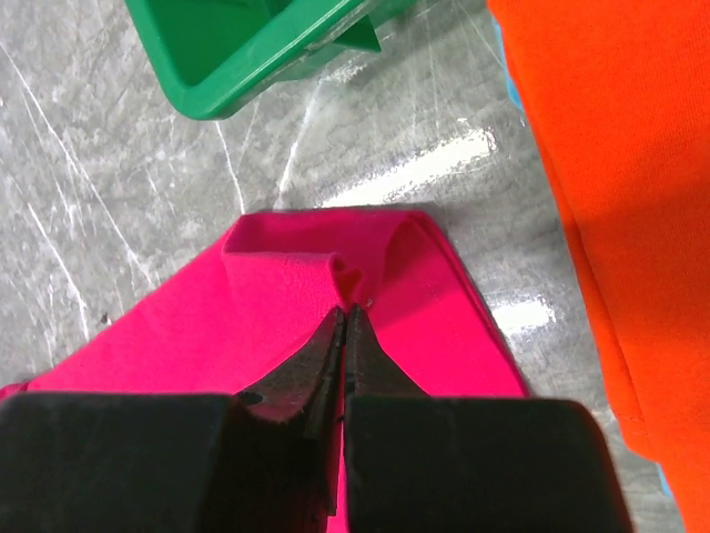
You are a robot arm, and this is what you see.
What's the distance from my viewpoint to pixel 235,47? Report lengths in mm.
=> 171
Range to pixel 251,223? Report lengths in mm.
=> 223
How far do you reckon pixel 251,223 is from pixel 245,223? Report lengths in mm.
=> 4
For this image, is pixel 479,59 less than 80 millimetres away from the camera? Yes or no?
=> no
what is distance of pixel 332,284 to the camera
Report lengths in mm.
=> 149
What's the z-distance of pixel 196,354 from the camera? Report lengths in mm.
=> 273
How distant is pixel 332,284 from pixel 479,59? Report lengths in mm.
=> 97
